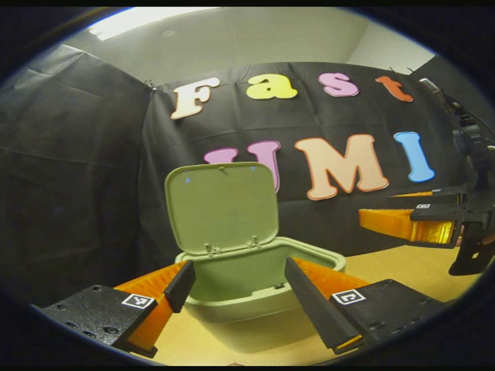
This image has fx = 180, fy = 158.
the lid at (221, 196) width estimate = 19.7 centimeters.
